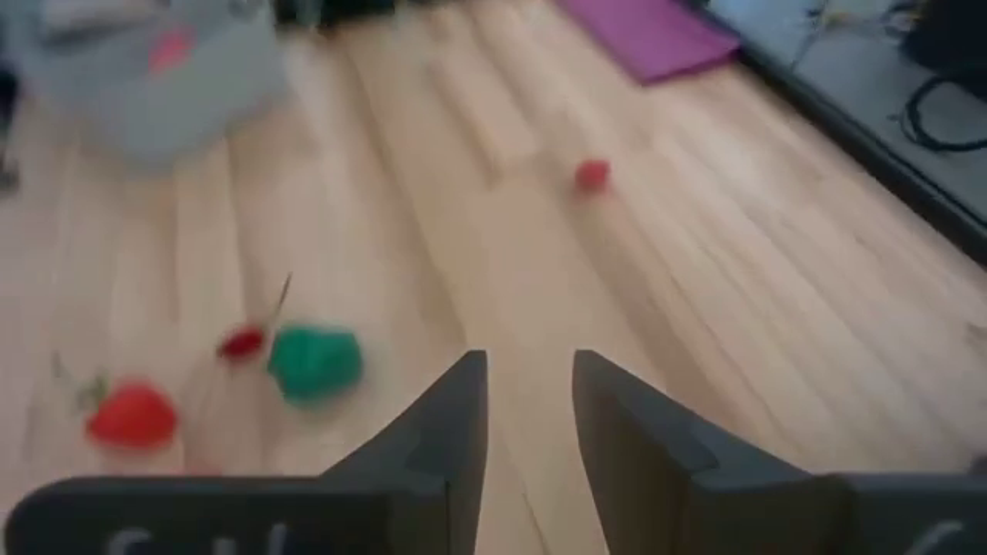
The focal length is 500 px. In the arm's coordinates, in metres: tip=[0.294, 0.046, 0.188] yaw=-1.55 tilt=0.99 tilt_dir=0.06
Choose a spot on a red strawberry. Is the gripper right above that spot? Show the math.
Red strawberry: at (131, 423)
Spot straight below the gripper: (532, 532)
Offset right in the picture ≈ -0.229 m
Offset up in the picture ≈ 0.052 m
Picture right, in the arm's axes = (cos(yaw), sin(yaw)) = (cos(-1.55), sin(-1.55)) = (0.021, -1.000)
Picture up, in the arm's axes = (-sin(yaw), cos(yaw)) = (1.000, 0.021)
Move = offset right × picture right + offset up × picture up = -0.229 × (0.021, -1.000) + 0.052 × (1.000, 0.021) = (0.047, 0.230) m
Target = tip + move = (0.294, 0.046) + (0.047, 0.230) = (0.341, 0.276) m
Length of the move = √(0.047² + 0.230²) = 0.235 m
Lined up (within 0.02 m)? 0.235 ≥ 0.02, so no
